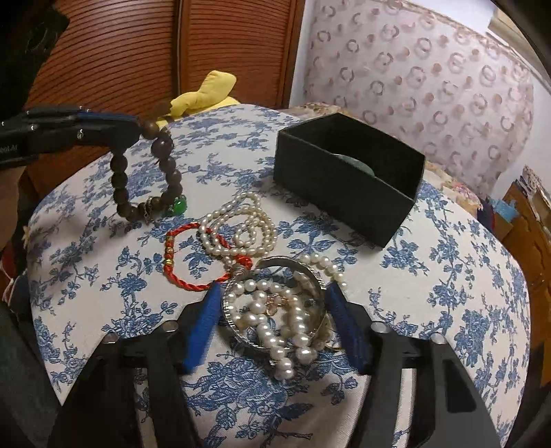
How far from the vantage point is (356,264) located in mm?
157

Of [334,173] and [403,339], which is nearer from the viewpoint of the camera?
[403,339]

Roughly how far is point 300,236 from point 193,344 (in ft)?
0.393

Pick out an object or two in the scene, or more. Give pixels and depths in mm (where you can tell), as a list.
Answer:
- green bead (179, 206): 169 mm
- red cord bracelet (193, 255)
- floral bedspread (430, 276): 153 mm
- silver bangle (276, 303)

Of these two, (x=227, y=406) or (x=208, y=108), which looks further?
(x=208, y=108)

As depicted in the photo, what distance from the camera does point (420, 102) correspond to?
1273 mm

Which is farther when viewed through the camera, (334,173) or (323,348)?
(334,173)

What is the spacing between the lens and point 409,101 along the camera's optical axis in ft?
4.380

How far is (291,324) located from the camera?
11.8 centimetres

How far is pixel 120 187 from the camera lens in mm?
119

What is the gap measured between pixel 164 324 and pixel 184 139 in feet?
0.918

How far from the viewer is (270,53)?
87.2cm

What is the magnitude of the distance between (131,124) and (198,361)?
13.1 centimetres

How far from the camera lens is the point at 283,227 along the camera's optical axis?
6.89 inches

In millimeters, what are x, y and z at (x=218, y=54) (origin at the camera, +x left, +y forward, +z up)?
(246, 670, 792)

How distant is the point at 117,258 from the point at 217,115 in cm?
31.7

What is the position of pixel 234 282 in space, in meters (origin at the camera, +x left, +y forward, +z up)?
(0.026, 0.133, -0.032)

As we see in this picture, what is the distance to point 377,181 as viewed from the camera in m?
0.137
